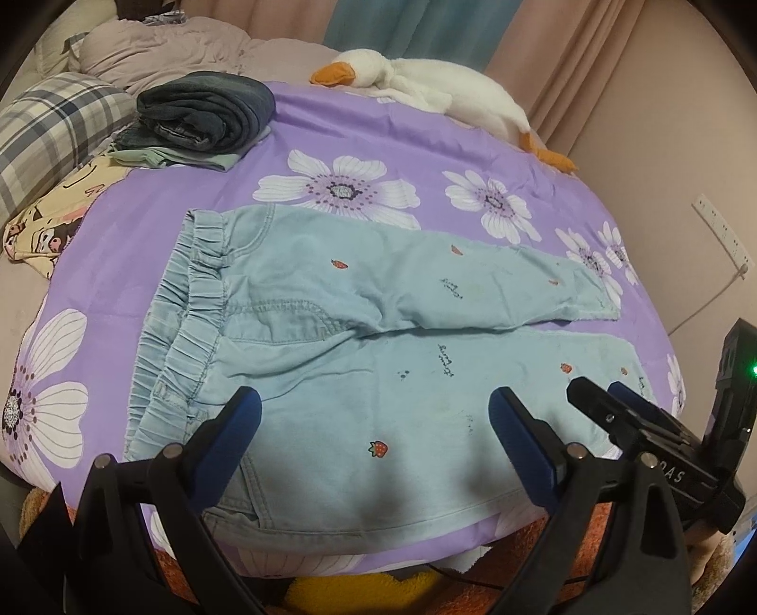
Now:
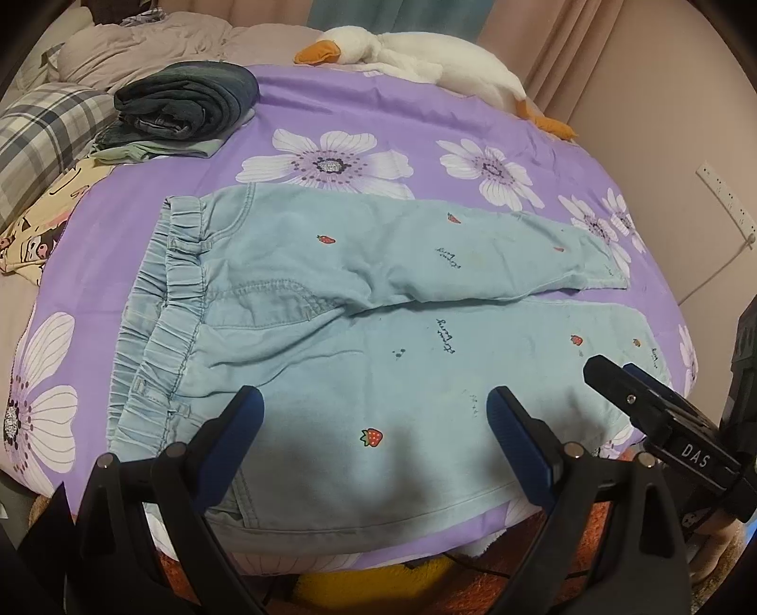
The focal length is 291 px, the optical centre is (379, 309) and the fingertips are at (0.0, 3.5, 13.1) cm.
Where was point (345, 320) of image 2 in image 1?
[355, 341]
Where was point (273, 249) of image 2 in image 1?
[292, 270]
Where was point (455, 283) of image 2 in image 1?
[457, 312]
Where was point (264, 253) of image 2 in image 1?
[283, 273]
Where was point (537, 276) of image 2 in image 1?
[531, 307]
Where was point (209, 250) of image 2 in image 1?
[230, 265]
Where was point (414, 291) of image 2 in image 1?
[419, 318]
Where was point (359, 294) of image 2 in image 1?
[371, 319]
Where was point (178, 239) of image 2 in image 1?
[201, 252]
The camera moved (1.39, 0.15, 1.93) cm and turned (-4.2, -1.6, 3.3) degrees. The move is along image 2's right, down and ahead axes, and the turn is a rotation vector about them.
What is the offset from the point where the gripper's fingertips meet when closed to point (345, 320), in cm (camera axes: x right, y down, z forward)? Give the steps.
Match in image 1: (355, 341)
Lens distortion: small
Corrected for the turn = (355, 341) rotated by (4.2, 1.6, -3.3) degrees = (365, 321)
Disparity in x = 365 − 345 = 20 px
Pixels from centre = 365 − 379 = -14 px
Depth = (focal length × move right − pixels from centre × move ahead) / disparity = (291 × 1.39 − (-14) × 1.93) / 20 = (404.49 − (-27.02)) / 20 = 431.51 / 20 = 21.6 cm
Right of the camera = (x − centre x) × depth / focal length = (345 − 379) × 21.6 / 291 = -2.5 cm
Down from the camera = (y − centre y) × depth / focal length = (320 − 309) × 21.6 / 291 = 0.8 cm
From the fingertips = (right, down, depth) − fingertips = (-2.5, 0.8, 21.6) − (0.0, 3.5, 13.1) = (-2.5, -2.7, 8.5) cm
Between the fingers? no
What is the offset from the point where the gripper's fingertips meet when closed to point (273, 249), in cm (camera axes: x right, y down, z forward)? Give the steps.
Match in image 1: (292, 270)
Lens distortion: too large to triangulate
Depth ≈ 22.2 cm
Right of the camera ≈ -8.6 cm
Down from the camera ≈ -4.9 cm
From the fingertips = (right, down, depth) − fingertips = (-8.6, -4.9, 22.2) − (0.0, 3.5, 13.1) = (-8.6, -8.4, 9.1) cm
Between the fingers? no
